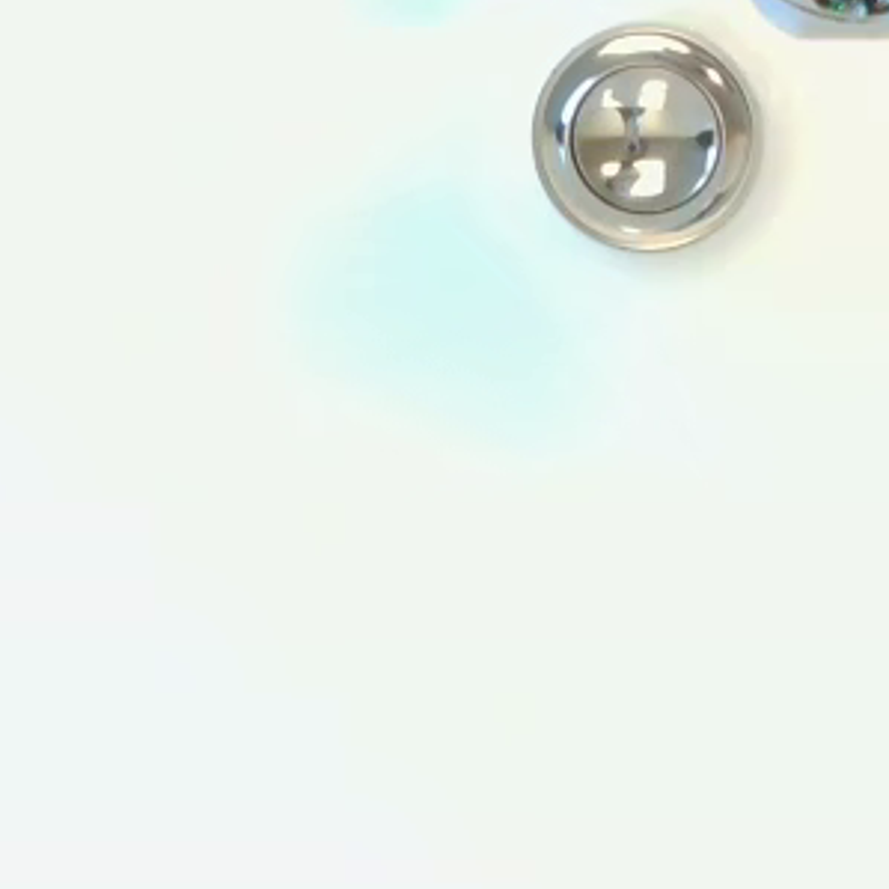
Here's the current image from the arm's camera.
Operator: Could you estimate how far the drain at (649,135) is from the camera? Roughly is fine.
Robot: about 18 in
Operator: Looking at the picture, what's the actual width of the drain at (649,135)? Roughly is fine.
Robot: about 2 in
